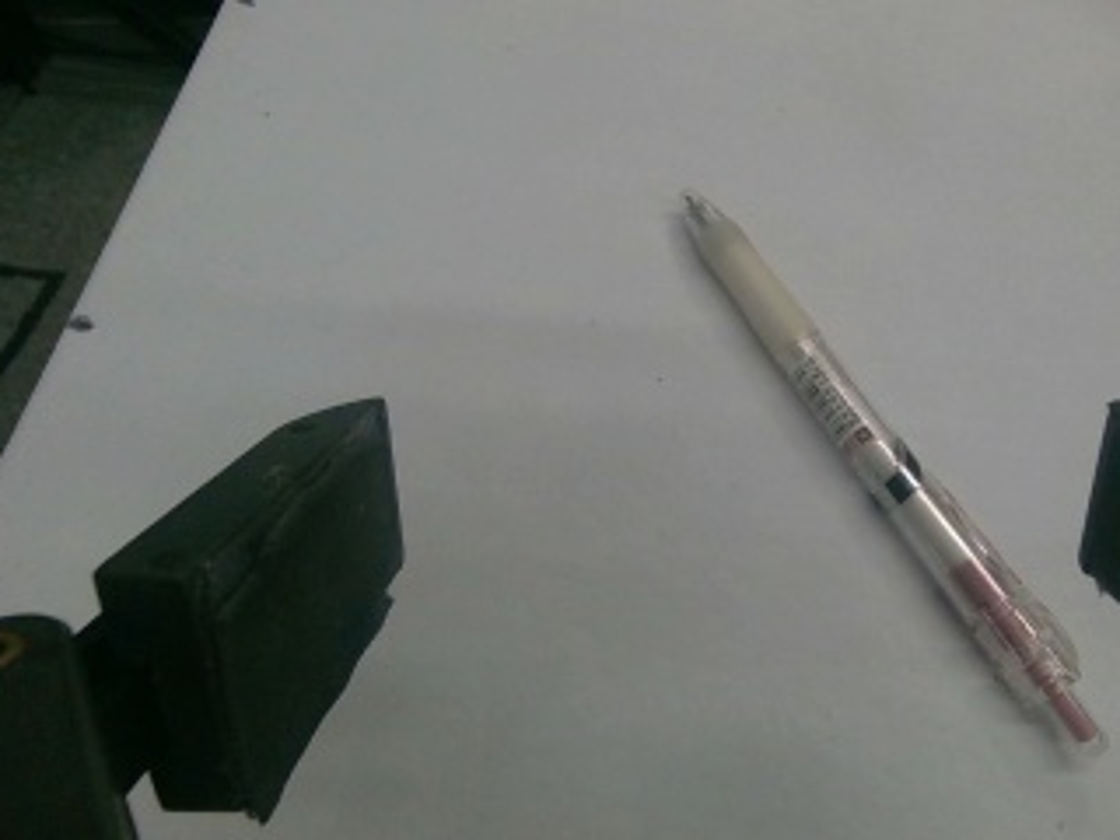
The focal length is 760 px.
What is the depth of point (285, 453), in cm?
7.8
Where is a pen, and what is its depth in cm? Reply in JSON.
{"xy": [1020, 638], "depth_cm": 14.2}
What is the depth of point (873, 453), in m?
0.16
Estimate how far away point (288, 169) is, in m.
0.19
